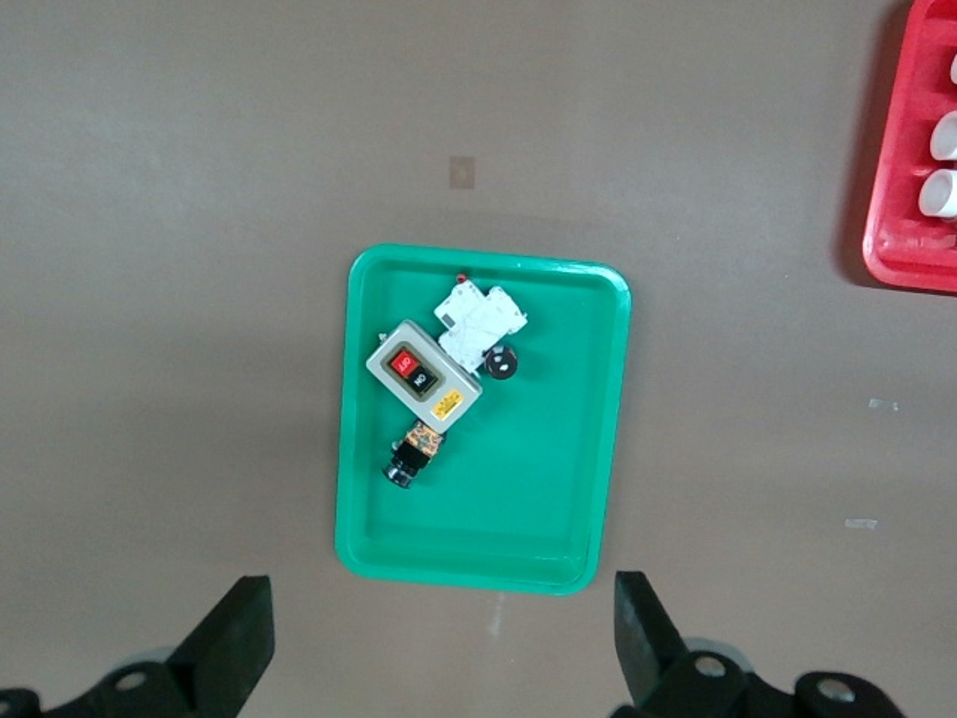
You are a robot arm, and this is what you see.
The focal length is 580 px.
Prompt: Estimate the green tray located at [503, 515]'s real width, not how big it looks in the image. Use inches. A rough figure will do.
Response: 10 inches.

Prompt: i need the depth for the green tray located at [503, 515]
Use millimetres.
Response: 598 millimetres.

